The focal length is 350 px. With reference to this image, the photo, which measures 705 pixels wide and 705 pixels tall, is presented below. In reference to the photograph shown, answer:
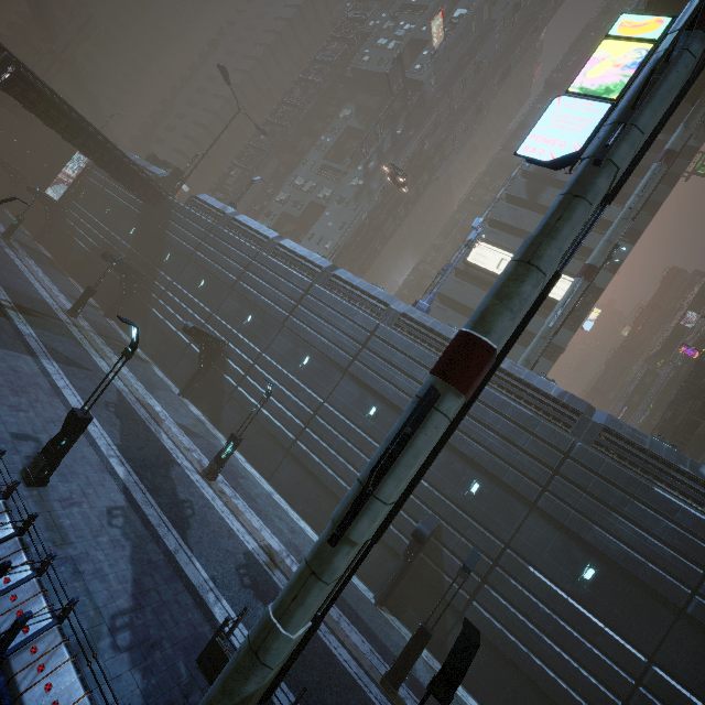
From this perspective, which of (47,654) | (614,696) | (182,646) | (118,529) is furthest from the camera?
(614,696)

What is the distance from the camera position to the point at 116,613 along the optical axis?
8.75 m

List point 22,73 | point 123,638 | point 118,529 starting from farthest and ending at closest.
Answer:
point 22,73 → point 118,529 → point 123,638

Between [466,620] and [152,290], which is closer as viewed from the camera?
[466,620]

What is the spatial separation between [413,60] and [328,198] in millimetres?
22738

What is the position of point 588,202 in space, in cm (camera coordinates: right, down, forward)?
(474, -302, 707)

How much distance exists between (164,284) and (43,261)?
14124 millimetres

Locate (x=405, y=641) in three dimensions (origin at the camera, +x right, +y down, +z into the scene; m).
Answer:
(2.38, 12.91, 15.73)

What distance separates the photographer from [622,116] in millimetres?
6934

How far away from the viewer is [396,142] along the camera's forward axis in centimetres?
4466

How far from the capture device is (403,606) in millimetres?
17125

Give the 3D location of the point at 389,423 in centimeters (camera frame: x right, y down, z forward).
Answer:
(210, 404, 2006)

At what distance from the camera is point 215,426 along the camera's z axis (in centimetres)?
2398

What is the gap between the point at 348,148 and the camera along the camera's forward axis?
49.6 m

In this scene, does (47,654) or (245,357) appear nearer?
(47,654)

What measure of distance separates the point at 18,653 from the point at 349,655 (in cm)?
1020

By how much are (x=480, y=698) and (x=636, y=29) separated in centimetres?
2373

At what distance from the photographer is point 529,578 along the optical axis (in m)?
15.7

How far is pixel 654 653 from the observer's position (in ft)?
45.6

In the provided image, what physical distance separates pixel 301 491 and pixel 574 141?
1973cm

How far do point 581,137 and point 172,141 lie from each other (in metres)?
73.0

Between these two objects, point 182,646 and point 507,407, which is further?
point 507,407

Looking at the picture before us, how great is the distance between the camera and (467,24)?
43312 millimetres
